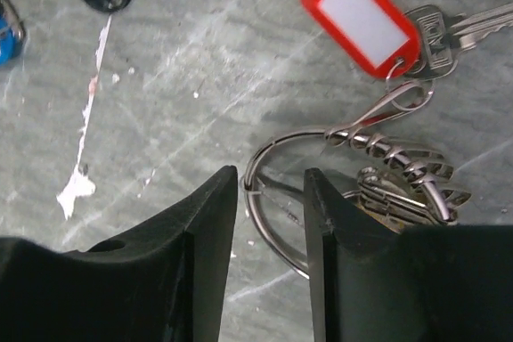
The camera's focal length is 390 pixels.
[request] Compared with the jaws, is the red tag @ (357,13) on the left or the right?
Options: left | right
[reply] right
[request] For this image, determine the depth of the red tag @ (357,13).
Options: 20.5 centimeters | 12.9 centimeters | 5.1 centimeters | 8.2 centimeters
[reply] 12.9 centimeters
